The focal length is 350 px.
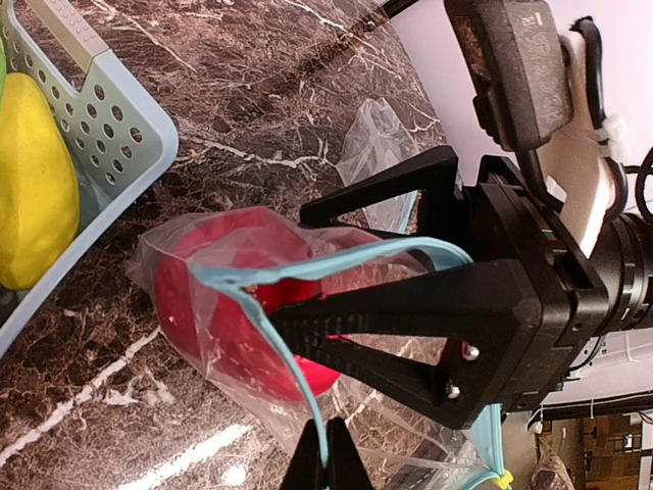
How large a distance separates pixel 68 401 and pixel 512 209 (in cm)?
22.9

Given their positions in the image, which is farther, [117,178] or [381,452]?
[381,452]

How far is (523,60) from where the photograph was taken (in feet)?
0.23

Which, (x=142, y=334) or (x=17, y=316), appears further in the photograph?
(x=142, y=334)

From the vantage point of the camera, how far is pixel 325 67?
0.40 metres

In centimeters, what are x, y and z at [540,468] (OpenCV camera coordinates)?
(48.8, 48.5, 55.1)

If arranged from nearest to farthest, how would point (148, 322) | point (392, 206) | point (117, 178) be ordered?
1. point (117, 178)
2. point (148, 322)
3. point (392, 206)

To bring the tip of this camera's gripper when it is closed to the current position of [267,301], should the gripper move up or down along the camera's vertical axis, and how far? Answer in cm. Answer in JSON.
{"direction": "up", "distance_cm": 3.4}

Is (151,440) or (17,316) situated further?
(151,440)

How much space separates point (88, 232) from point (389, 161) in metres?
0.35

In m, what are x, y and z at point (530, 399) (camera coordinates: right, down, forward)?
(0.076, 0.055, 0.101)

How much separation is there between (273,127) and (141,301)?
7.71 inches

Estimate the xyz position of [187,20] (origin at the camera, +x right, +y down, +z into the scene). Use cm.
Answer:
(-12.1, -20.9, 26.3)

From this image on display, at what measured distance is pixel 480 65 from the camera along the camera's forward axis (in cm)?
8.3

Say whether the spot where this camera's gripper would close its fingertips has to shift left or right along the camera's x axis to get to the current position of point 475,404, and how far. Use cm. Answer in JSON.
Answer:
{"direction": "right", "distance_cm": 4.8}

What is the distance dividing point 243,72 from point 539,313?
1.026 ft

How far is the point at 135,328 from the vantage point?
7.28 inches

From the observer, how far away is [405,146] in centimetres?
44.1

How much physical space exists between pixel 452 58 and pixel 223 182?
627mm

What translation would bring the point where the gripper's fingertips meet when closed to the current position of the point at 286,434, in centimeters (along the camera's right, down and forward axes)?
(-2.5, 8.3, 13.8)

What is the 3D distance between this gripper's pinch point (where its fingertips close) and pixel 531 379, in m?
0.07

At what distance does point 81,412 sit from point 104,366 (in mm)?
31

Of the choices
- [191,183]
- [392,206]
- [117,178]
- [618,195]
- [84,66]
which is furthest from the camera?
[392,206]

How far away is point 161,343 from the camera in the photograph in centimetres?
19.4

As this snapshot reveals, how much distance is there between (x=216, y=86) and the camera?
271mm

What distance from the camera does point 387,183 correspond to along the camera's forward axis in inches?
6.04

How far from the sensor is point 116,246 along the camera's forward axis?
0.19 metres
